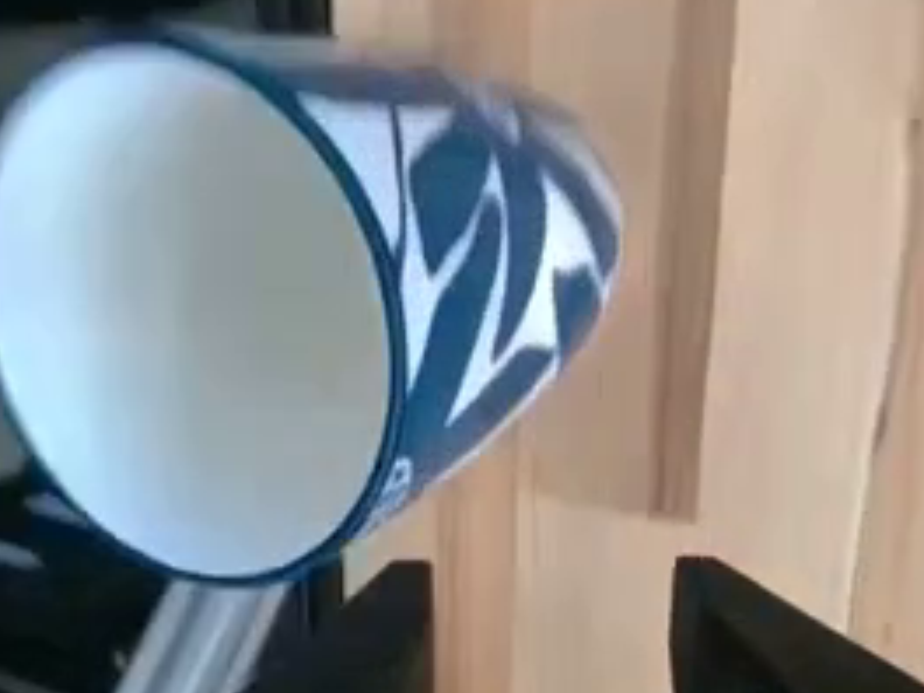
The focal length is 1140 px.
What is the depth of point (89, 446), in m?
0.184
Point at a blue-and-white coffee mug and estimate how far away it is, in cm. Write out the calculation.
Pixel: (278, 232)
Edge pixels: (121, 35), (440, 477)
Size in the image = √((440 − 121)² + (477 − 35)²) = 545 px
Physical size ≈ 7.8 cm
Depth = focal length × physical size / size in the image = 1140 × 7.8 / 545 = 16.3 cm
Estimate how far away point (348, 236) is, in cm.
14.8
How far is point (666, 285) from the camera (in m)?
0.239
